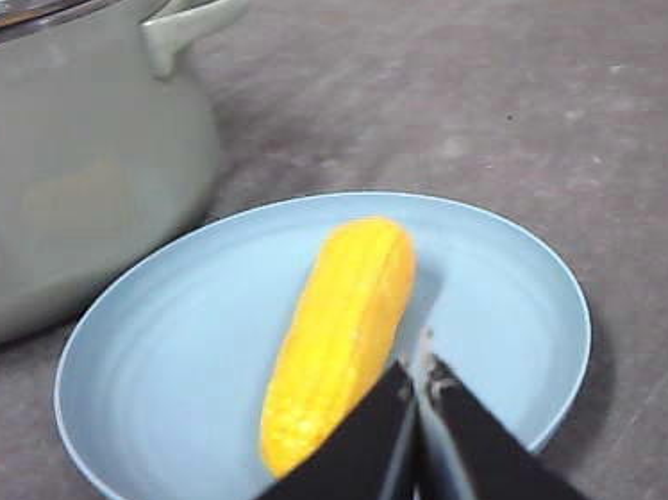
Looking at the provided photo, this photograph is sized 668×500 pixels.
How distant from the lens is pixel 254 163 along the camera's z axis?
503 millimetres

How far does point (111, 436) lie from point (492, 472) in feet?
0.766

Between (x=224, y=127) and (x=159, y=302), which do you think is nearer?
(x=159, y=302)

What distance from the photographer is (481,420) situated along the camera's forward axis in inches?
4.13

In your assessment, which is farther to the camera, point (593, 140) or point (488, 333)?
point (593, 140)

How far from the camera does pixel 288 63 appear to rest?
0.648 metres

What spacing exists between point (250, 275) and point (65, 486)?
122 mm

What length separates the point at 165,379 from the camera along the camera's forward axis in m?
0.330

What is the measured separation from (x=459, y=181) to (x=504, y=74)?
166mm

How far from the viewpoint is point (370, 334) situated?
298mm

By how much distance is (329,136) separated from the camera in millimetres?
524

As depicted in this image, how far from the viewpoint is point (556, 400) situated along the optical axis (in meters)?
0.278

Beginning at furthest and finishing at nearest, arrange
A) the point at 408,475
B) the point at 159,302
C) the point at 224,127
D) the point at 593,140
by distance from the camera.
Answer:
1. the point at 224,127
2. the point at 593,140
3. the point at 159,302
4. the point at 408,475

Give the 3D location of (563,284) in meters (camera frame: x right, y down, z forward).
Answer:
(0.094, 0.014, 0.323)

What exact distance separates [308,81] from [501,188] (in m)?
0.224

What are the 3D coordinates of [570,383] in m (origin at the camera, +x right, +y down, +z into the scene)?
(0.082, 0.047, 0.276)

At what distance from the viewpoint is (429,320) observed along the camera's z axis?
341 millimetres

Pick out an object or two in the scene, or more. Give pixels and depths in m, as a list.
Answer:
- corn [342, 333]: 0.290 m
- steamer [11, 190]: 0.320 m
- plate [165, 388]: 0.326 m
